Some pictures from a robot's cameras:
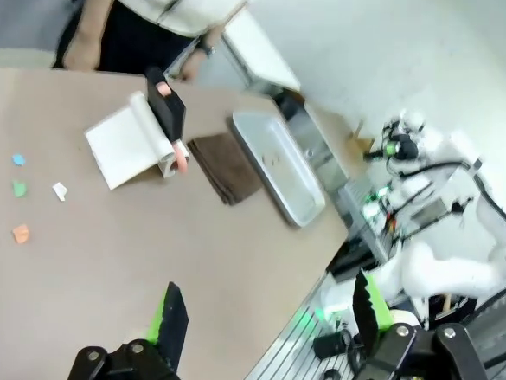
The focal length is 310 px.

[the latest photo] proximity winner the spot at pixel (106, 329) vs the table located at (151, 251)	The spot at pixel (106, 329)
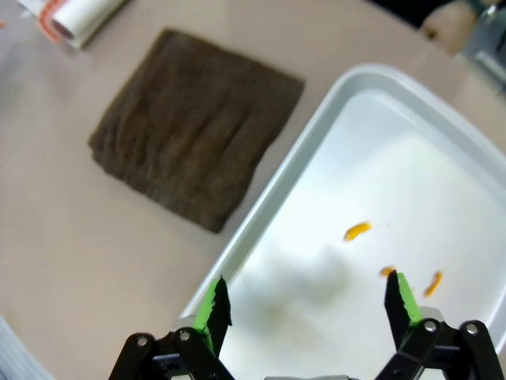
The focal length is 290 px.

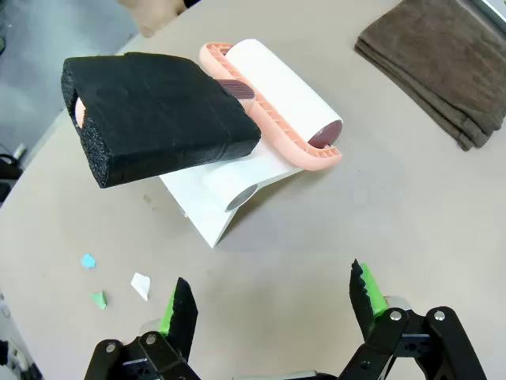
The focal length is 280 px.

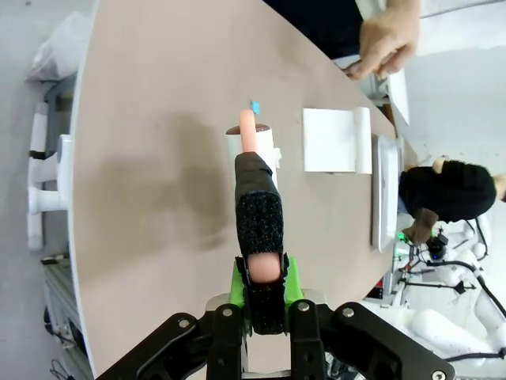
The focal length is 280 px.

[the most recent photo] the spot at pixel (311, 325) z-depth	0.092 meters
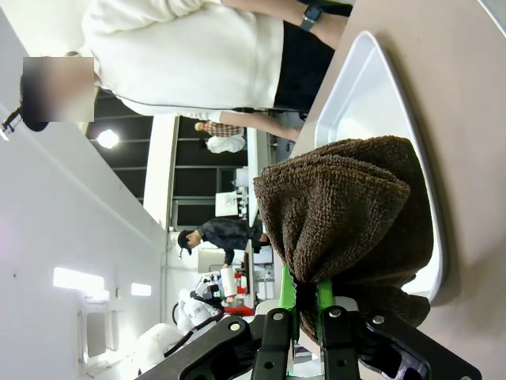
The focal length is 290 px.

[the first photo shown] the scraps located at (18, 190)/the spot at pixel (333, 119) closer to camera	The scraps located at (18, 190)
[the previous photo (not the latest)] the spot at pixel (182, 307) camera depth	0.266 meters
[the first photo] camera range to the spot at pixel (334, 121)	2.757 meters
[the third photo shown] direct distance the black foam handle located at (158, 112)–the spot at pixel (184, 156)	0.023 meters
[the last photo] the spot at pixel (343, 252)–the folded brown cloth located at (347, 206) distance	0.020 meters
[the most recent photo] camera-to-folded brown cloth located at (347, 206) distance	0.106 meters
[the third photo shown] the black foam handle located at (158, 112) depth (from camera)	0.113 meters
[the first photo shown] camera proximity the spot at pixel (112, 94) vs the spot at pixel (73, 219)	The spot at pixel (73, 219)
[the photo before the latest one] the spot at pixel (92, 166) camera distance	0.190 meters
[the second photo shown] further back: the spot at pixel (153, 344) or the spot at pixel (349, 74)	The spot at pixel (349, 74)
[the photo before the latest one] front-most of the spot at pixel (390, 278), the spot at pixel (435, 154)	The spot at pixel (390, 278)
